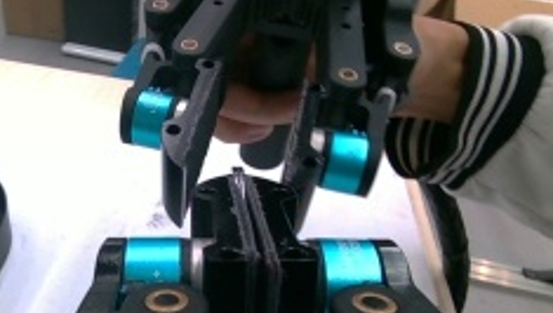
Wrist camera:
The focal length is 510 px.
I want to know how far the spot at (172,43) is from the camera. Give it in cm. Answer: Approx. 15.8 centimeters.
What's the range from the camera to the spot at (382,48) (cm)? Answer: Approx. 17.0 centimeters.
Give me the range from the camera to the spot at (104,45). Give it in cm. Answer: Approx. 214.4 centimeters.
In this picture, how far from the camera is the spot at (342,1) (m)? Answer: Approx. 0.187 meters.
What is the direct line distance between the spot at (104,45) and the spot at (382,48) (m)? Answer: Approx. 2.165 meters.
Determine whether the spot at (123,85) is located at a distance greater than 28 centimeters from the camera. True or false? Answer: True.
